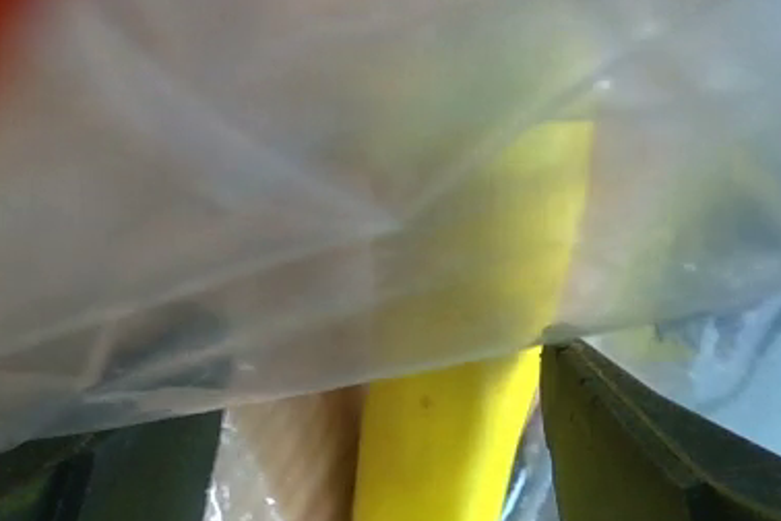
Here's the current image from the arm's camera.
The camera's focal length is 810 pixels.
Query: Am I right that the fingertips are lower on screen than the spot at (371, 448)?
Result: No.
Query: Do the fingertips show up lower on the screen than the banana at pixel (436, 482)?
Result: No.
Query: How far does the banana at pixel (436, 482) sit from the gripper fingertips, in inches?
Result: Something like 1.5 inches.
